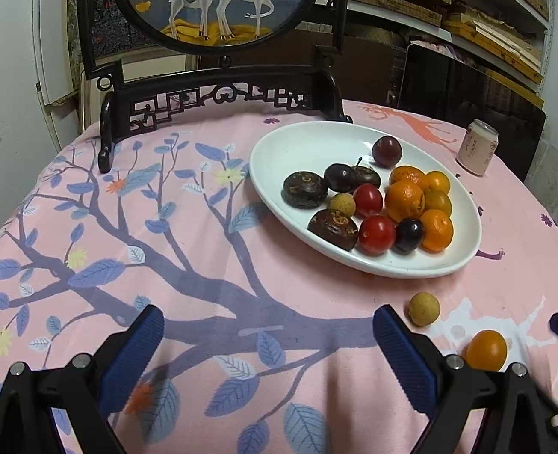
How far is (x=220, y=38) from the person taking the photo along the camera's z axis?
29.9cm

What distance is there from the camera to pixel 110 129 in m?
0.288

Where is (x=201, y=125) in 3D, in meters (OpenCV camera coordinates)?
(-0.117, -0.156, 0.369)

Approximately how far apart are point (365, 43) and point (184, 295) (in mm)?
1151

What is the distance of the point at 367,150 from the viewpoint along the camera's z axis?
1.110ft

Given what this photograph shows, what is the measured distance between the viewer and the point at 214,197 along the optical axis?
0.836ft

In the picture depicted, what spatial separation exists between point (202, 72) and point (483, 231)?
43.9cm

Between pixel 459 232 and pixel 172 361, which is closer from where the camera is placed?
pixel 172 361

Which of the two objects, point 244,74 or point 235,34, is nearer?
point 235,34

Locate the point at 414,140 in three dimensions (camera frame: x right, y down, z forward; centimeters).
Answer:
(25.5, -16.2, 42.8)

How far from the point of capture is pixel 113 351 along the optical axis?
0.228 ft

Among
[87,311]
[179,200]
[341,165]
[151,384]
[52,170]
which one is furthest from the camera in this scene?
[52,170]

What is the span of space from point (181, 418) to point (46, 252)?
8.22 inches

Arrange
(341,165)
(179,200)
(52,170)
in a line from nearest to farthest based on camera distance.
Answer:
(341,165) < (179,200) < (52,170)

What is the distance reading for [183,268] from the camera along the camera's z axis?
192 mm

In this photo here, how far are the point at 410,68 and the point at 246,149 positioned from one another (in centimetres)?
94.8

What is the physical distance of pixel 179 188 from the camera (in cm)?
26.1

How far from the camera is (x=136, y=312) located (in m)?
0.160

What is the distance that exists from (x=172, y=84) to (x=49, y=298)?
0.318m

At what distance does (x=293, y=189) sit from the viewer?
0.762 feet

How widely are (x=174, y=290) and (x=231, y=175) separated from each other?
0.493 feet

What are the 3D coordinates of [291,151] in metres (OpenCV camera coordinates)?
(0.016, -0.090, 0.305)

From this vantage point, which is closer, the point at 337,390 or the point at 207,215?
the point at 337,390
